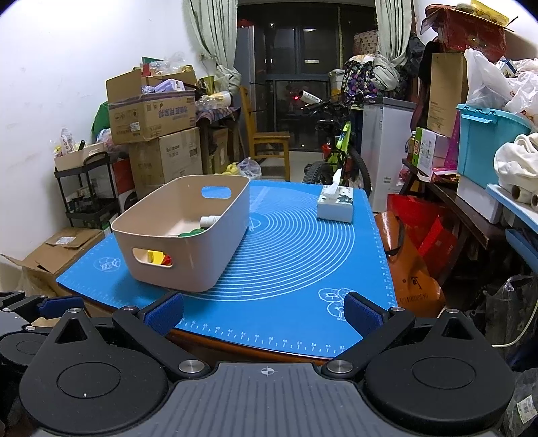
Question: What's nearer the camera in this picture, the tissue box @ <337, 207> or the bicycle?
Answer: the tissue box

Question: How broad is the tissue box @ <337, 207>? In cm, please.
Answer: 9.0 centimeters

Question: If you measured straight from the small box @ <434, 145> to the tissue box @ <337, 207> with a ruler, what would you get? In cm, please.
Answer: 74.4 centimeters

